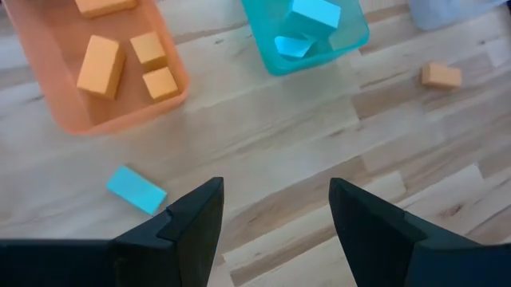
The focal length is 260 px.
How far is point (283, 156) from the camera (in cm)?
34.2
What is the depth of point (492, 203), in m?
0.413
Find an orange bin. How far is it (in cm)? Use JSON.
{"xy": [53, 30], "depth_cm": 29.6}
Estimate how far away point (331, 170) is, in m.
0.356
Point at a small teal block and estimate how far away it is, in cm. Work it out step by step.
Location: (126, 183)
Edge pixels: (113, 175), (159, 204)
Apparent size = sqrt((159 - 113)**2 + (204 - 175)**2) = 54 px
True size ~ 5.9 cm
Distance = focal length * true size / apparent size = 260 * 5.9 / 54 = 28.4 cm
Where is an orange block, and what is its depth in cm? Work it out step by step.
Location: (441, 76)
Edge pixels: (440, 88), (443, 64)
Apparent size = sqrt((443 - 440)**2 + (88 - 64)**2) = 24 px
True size ~ 3.7 cm
Distance = focal length * true size / apparent size = 260 * 3.7 / 24 = 40.1 cm
